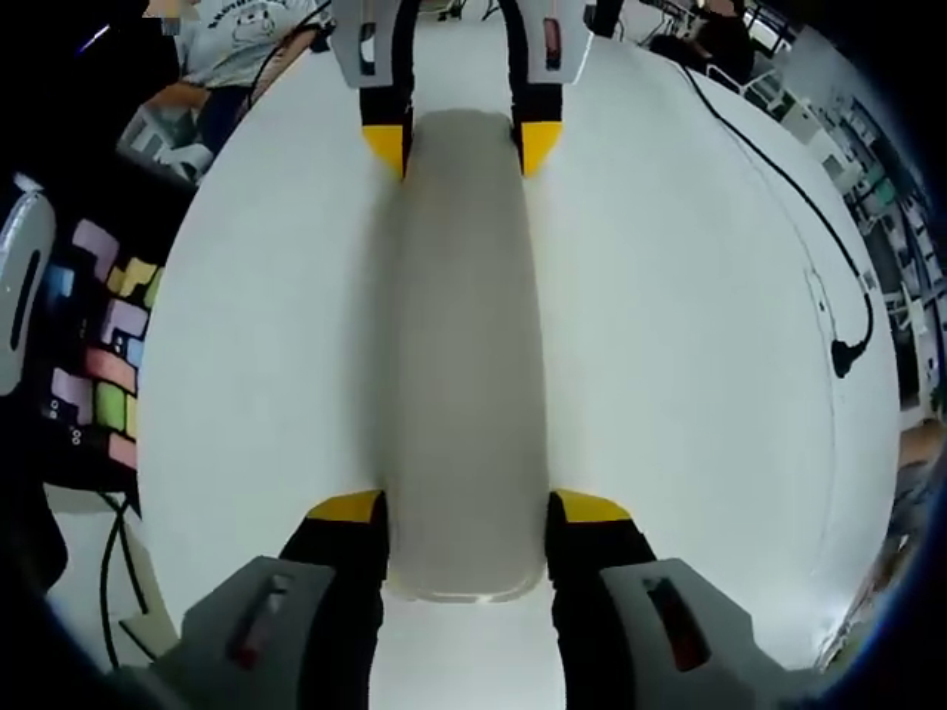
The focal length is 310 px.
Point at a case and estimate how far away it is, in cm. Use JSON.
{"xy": [463, 340], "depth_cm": 10.1}
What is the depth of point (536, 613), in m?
0.105
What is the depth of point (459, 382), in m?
0.098
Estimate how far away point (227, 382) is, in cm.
13.2
